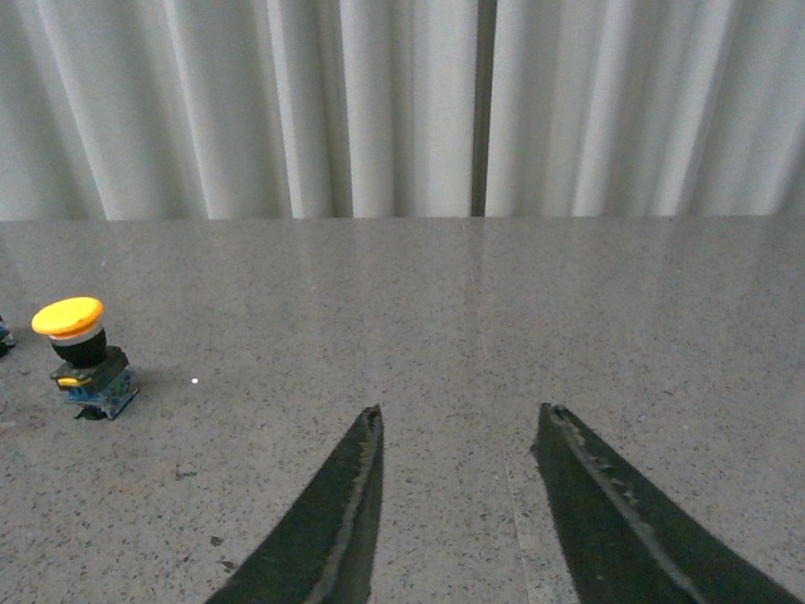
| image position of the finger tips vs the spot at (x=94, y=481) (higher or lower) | higher |
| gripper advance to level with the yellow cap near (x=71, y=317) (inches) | 7.0 |
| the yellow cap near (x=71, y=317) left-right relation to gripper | left |
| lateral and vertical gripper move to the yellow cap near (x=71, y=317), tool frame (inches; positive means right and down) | [-8.2, 3.3] |
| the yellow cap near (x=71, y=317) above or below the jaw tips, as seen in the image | above |
